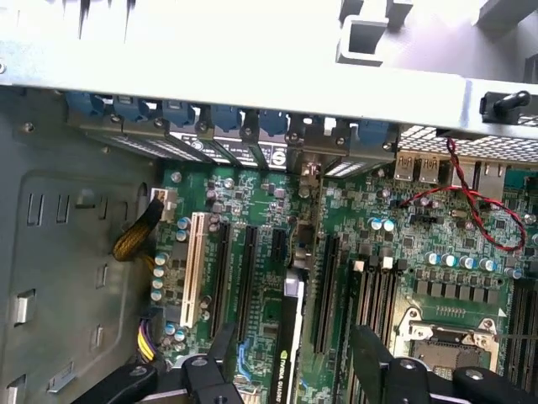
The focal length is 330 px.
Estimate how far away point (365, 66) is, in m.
0.10
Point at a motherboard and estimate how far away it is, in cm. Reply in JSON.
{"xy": [264, 252], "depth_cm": 25.8}
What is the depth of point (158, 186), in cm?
26.3
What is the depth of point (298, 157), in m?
0.17
